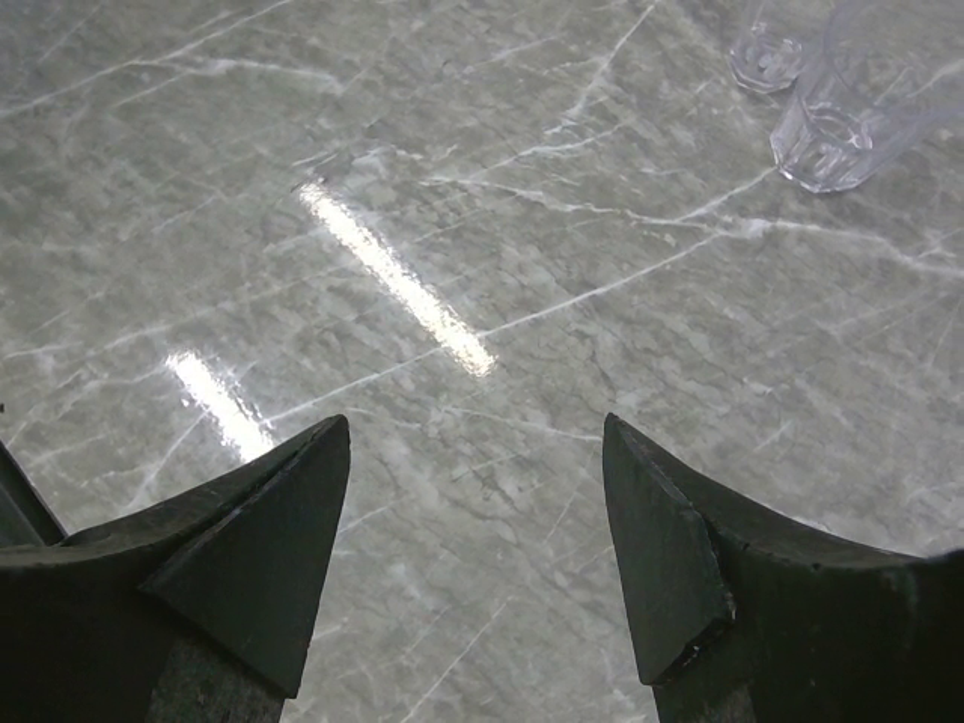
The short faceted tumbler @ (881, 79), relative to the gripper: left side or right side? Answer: right
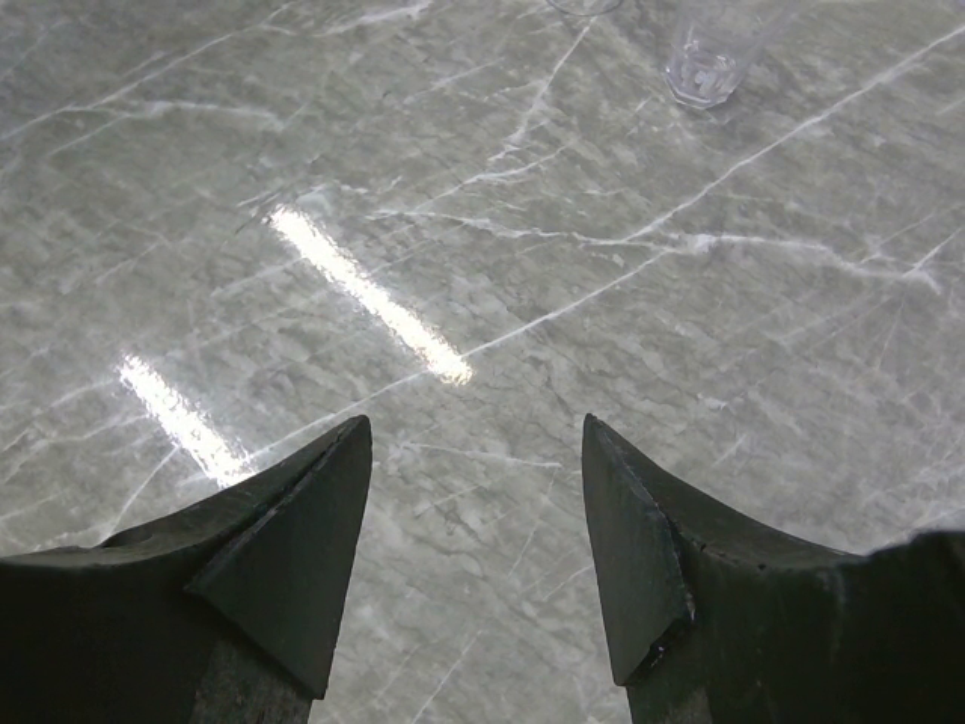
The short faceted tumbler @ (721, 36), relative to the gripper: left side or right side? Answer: right
